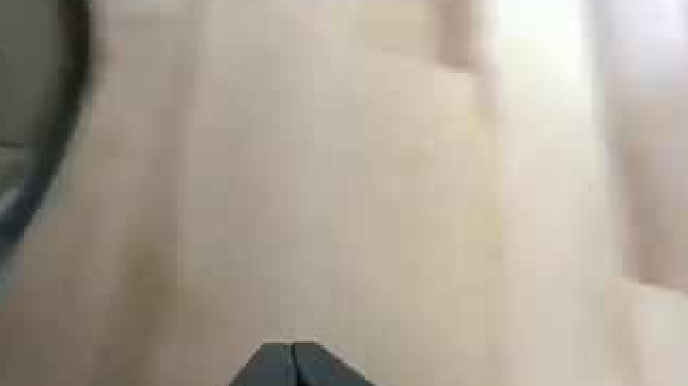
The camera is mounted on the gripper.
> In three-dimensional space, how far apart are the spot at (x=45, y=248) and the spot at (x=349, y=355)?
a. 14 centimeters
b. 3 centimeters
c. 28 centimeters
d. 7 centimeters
d.
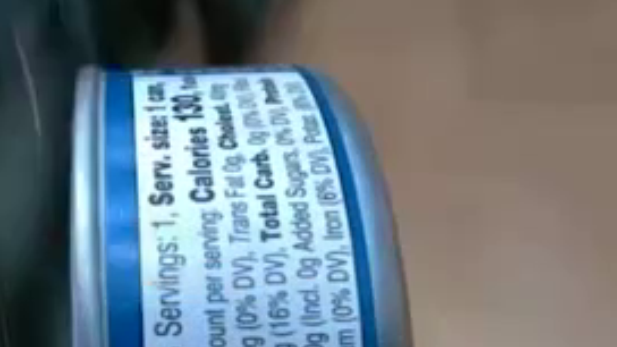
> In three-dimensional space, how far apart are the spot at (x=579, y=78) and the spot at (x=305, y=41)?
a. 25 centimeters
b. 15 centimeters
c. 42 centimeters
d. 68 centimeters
a.
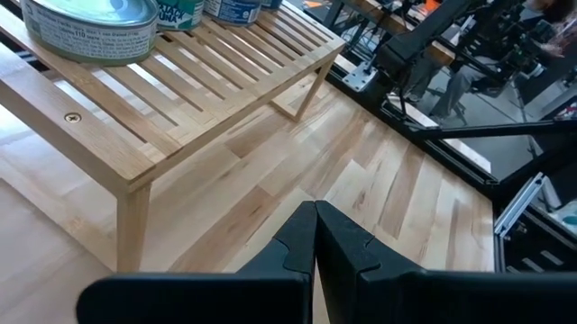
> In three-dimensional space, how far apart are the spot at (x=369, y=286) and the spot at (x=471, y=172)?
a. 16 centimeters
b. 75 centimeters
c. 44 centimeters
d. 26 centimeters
b.
